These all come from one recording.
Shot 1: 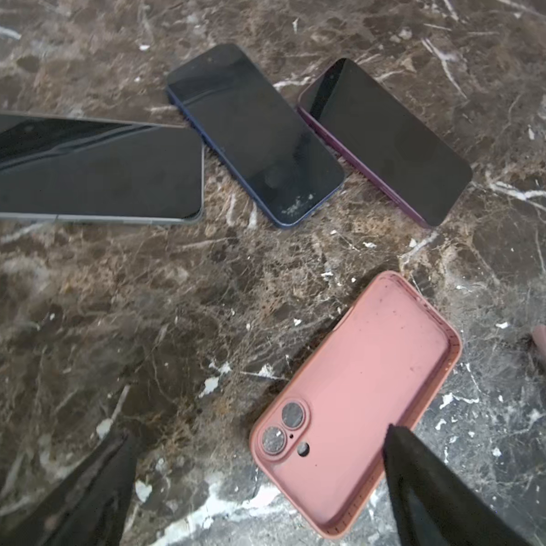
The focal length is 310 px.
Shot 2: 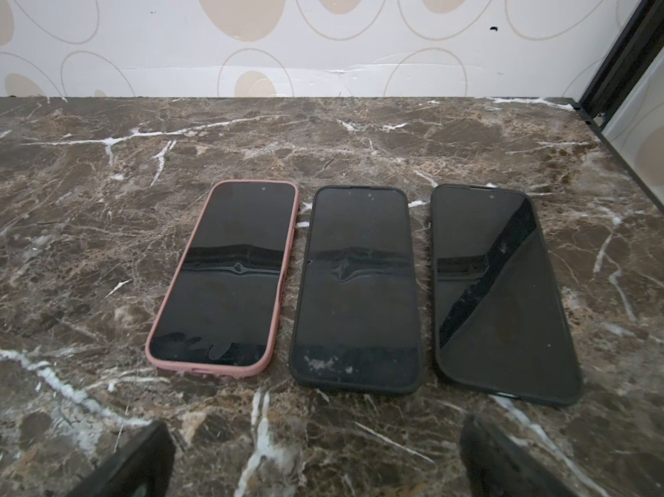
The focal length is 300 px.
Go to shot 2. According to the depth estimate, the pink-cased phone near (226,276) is 19.7 centimetres from the camera.
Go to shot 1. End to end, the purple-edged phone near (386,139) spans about 14.5 centimetres.
